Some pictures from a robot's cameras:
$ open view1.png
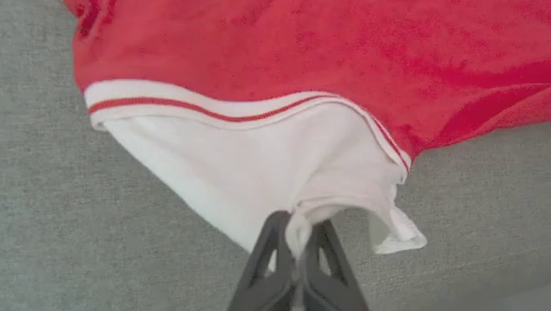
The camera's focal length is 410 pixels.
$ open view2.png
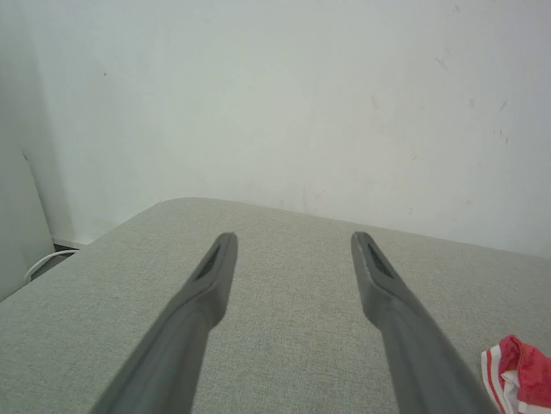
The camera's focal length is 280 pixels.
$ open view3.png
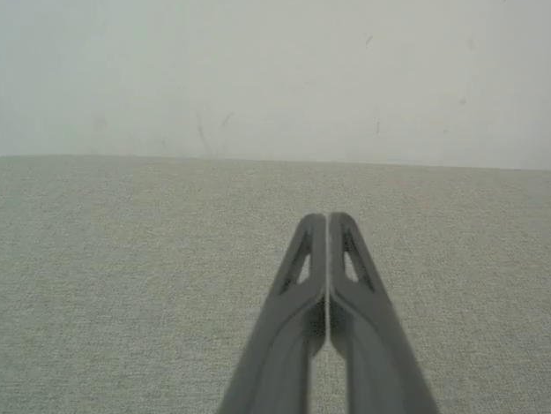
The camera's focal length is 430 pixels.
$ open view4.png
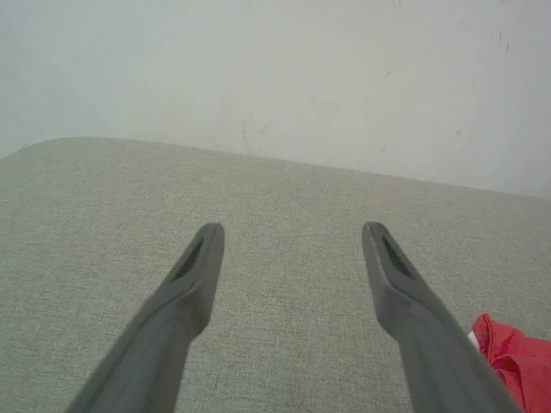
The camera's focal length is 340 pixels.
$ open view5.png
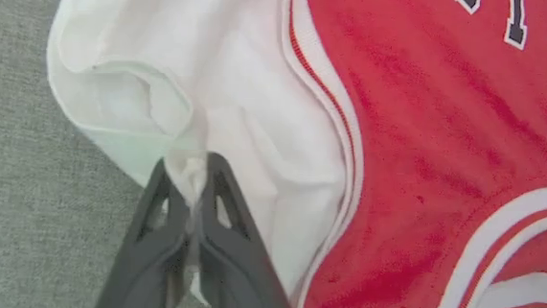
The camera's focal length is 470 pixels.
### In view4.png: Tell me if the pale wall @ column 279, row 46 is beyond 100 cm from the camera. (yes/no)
no

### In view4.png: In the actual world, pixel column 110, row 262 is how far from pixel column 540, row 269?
roughly 37.9 cm

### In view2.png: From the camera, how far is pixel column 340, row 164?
roughly 66.6 cm

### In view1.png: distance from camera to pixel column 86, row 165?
roughly 19.5 cm

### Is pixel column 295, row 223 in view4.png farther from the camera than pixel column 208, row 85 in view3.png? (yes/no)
no

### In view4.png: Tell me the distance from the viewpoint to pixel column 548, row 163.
roughly 59.9 cm

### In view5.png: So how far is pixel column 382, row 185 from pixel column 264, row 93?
roughly 6.0 cm

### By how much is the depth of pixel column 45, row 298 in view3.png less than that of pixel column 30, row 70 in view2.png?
48.5 cm

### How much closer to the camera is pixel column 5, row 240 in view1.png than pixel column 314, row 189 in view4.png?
22.0 cm

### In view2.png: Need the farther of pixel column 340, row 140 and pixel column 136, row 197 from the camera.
pixel column 136, row 197

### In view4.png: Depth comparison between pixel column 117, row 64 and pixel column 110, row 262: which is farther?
pixel column 117, row 64

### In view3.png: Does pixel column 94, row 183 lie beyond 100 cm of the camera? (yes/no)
no

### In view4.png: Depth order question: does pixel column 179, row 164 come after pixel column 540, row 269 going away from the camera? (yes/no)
yes

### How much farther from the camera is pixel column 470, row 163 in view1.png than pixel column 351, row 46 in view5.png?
9.7 cm

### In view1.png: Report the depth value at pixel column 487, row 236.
roughly 27.3 cm

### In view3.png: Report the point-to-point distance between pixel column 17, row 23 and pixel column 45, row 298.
roughly 46.4 cm

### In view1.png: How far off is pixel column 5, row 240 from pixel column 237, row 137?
roughly 10.7 cm

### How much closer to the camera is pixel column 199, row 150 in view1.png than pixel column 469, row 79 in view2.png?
35.0 cm

